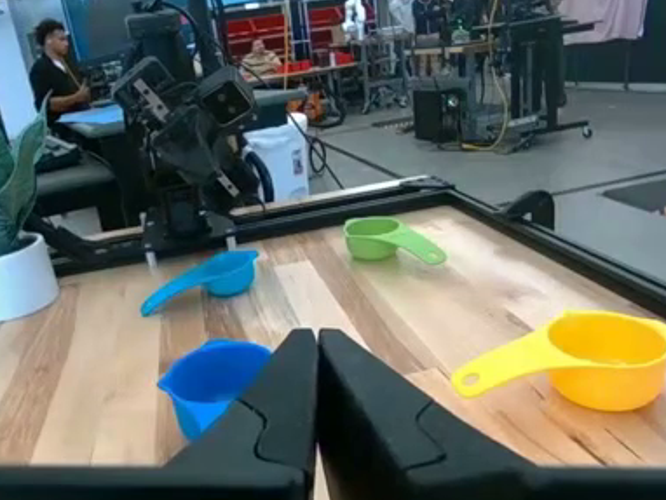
Up or down from the gripper's aim in the wrist cam: how far to the yellow cup @ (591, 373)?
0.131 m down
Which way should I jog the tool to line it up with the blue cup @ (208, 378), left or right?
left
How far is the yellow cup @ (591, 373) displaced sideways from the gripper fingers?
0.190 m to the right
Tell me the distance between the camera and the blue cup @ (208, 378).
0.380 m
Distance from the jaw tips to the yellow cup @ (591, 373) along the approach axis?
0.204 m
